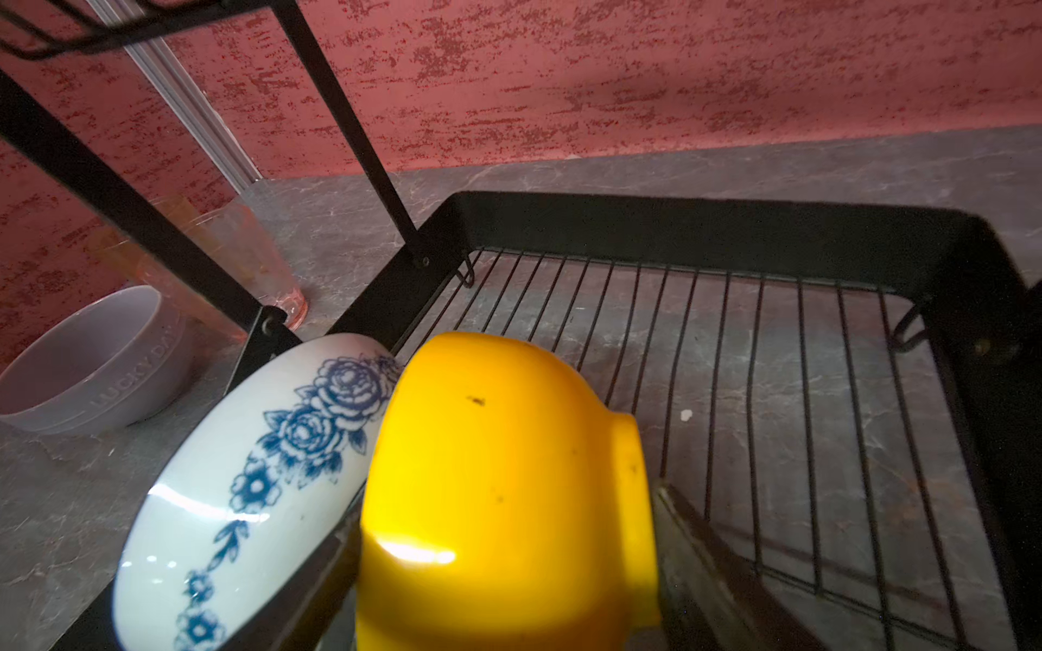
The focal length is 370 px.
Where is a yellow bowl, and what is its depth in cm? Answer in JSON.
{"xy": [508, 538], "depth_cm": 7.5}
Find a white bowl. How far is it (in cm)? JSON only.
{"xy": [258, 484], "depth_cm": 10.2}
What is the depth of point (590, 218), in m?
0.247
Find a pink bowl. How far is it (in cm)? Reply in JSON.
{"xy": [99, 374], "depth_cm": 24.1}
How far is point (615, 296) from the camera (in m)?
0.271
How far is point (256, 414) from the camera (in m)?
0.111
